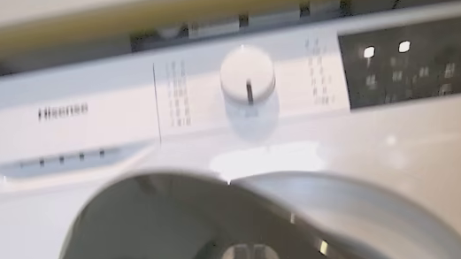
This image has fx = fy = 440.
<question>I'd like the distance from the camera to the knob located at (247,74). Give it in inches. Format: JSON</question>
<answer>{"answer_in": 16.0}</answer>
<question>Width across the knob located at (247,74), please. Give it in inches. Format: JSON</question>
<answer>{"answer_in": 2.1}</answer>
